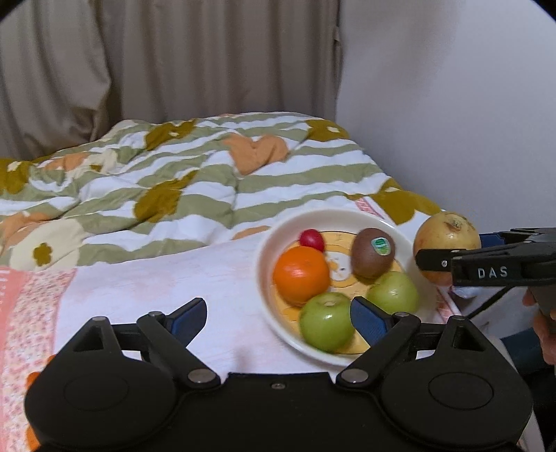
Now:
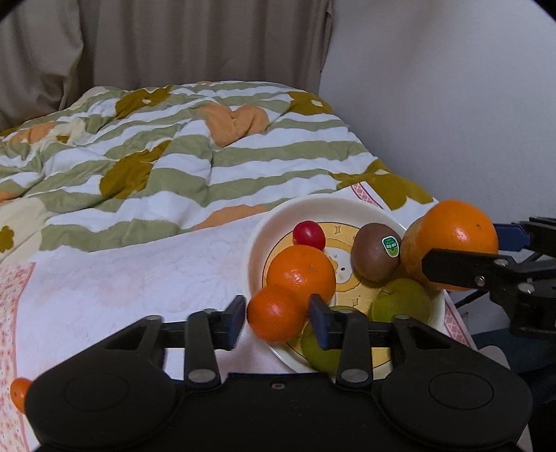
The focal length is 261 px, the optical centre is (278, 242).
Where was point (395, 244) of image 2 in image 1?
[385, 244]
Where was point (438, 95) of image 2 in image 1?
[444, 110]
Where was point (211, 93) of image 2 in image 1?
[233, 125]
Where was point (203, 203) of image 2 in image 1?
[229, 225]
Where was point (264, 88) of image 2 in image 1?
[283, 118]
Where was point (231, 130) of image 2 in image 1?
[252, 159]
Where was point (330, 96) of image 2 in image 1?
[348, 122]
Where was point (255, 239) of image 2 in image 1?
[264, 244]
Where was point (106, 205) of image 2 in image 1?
[140, 228]
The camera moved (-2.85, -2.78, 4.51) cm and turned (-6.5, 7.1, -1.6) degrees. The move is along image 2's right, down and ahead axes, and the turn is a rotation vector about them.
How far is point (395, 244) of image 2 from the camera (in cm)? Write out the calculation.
In image 1: (385, 244)
Lens distortion: too large to triangulate
Estimated depth ≈ 23.2 cm
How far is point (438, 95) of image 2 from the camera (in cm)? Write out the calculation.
In image 1: (444, 110)
Lens distortion: too large to triangulate
Estimated depth ≈ 58.3 cm
